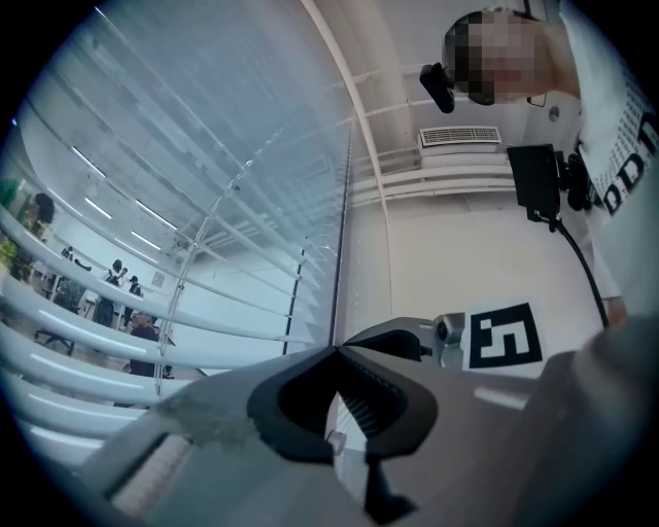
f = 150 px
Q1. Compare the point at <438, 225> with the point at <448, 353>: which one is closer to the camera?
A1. the point at <448, 353>

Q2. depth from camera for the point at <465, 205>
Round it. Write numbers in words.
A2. one hundred sixty-five centimetres

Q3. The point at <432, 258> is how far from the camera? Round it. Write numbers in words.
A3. one hundred fifty-five centimetres

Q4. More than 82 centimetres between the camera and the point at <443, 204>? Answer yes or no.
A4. yes

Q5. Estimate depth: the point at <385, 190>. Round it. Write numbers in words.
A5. one hundred seventy centimetres

